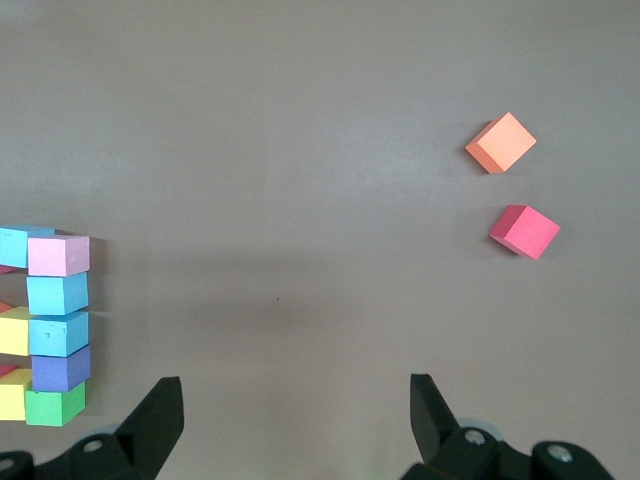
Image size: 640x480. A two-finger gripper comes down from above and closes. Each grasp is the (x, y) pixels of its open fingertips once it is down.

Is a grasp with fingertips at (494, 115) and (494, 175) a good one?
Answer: Yes

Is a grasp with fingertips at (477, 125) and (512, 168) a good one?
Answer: Yes

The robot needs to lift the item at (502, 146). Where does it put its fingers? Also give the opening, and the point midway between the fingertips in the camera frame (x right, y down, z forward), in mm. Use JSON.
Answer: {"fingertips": [[474, 128], [517, 163]], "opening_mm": 85, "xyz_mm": [264, -146, 586]}

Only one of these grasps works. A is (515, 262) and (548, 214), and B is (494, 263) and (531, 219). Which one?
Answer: A

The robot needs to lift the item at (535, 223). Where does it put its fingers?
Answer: [[520, 259], [524, 203]]

